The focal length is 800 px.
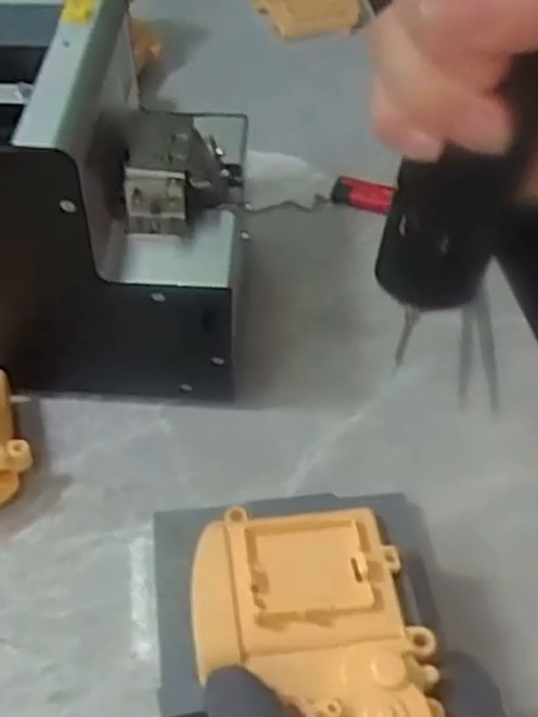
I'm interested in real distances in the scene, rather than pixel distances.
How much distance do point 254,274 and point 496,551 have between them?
19.2cm

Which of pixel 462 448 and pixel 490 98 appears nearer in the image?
pixel 490 98

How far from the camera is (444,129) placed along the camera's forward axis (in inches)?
8.34

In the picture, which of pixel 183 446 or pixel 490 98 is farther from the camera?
pixel 183 446

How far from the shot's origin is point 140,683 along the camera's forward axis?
0.304 m

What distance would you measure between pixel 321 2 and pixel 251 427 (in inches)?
15.39

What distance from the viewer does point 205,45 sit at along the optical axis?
1.980 feet

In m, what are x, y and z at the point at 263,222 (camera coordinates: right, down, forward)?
(-0.004, -0.079, 0.473)

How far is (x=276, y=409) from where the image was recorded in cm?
38.9

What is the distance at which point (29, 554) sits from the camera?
1.101ft

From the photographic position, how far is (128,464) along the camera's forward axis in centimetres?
36.7

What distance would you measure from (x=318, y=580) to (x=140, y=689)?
0.088 m

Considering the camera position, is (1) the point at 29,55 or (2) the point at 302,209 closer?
(1) the point at 29,55

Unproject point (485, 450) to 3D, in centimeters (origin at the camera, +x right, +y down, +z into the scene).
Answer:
(9.8, 4.2, 37.6)

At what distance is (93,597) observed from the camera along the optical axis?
1.065 feet

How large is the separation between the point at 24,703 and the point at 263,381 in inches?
7.17

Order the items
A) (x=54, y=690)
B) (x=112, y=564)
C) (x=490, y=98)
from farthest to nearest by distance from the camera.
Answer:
(x=112, y=564), (x=54, y=690), (x=490, y=98)

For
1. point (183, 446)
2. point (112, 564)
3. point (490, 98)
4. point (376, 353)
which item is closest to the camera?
point (490, 98)

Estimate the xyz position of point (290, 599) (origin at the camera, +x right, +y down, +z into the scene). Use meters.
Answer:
(0.007, 0.080, 0.269)

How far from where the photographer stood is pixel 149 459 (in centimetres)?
37.0

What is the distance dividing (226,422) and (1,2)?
22.1cm

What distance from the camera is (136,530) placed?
343mm

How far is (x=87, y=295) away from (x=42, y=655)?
0.156 metres
